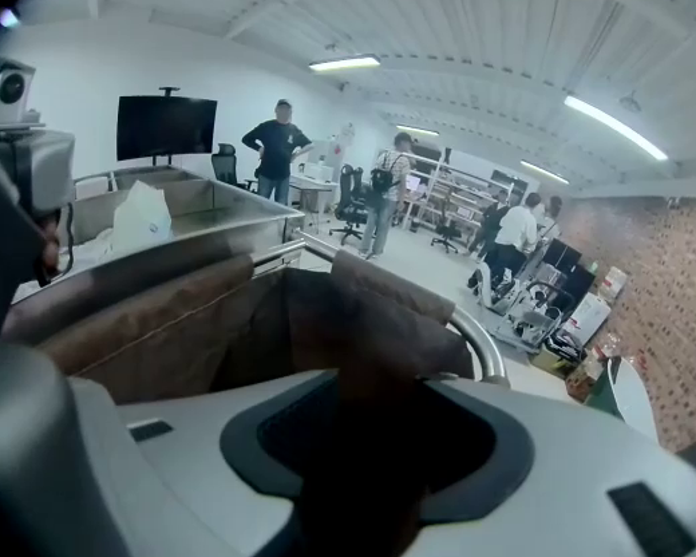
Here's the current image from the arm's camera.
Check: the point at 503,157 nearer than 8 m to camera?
Yep.
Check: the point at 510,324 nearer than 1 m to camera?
Nope.
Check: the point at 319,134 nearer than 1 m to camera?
Nope.
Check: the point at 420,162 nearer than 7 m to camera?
Yep.
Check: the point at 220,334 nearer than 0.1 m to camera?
Nope.
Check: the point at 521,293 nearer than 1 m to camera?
Nope.
